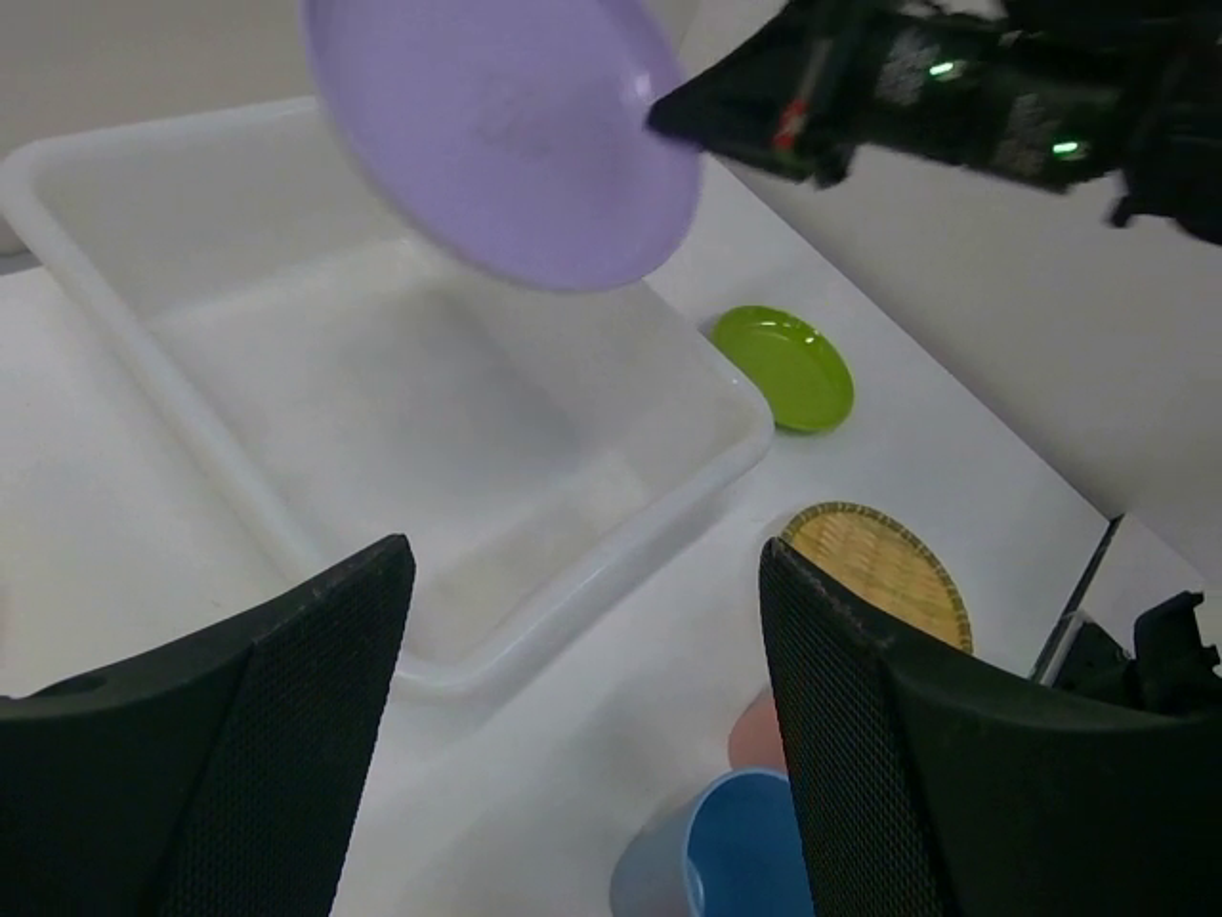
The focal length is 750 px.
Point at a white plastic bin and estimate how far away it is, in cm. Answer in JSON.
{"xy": [367, 390], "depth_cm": 54.6}
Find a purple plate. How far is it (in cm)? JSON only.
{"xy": [489, 113], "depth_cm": 33.8}
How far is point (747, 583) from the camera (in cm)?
57.3
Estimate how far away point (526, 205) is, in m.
0.338
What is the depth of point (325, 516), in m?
0.481
